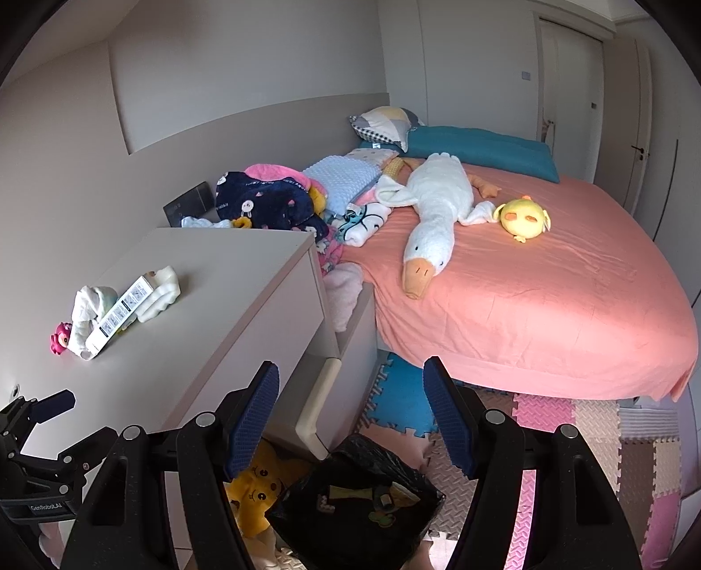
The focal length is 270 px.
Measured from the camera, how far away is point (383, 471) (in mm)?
637

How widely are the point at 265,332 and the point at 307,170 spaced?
861mm

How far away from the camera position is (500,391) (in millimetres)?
881

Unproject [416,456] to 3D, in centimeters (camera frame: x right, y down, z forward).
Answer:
(22.3, 57.1, 76.3)

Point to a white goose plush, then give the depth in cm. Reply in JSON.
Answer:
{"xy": [436, 210], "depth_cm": 84.5}

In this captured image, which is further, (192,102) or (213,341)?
(192,102)

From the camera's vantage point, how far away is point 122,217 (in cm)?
47.8

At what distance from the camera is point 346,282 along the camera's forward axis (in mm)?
746

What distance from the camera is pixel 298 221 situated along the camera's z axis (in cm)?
65.5

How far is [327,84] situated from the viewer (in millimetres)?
1247

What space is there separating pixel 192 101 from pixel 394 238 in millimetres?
790

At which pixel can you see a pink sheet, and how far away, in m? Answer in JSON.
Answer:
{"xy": [529, 281], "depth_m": 0.686}

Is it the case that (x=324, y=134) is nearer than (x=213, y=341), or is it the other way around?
(x=213, y=341)

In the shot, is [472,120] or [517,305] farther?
[472,120]

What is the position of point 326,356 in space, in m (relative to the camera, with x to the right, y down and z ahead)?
(-0.054, 0.164, 0.610)

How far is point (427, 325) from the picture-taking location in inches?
31.62

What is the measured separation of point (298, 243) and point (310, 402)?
1.094 feet

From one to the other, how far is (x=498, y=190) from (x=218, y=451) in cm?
139.1

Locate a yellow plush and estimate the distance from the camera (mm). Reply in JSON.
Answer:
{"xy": [258, 490], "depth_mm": 612}

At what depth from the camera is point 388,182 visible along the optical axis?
1.021 m
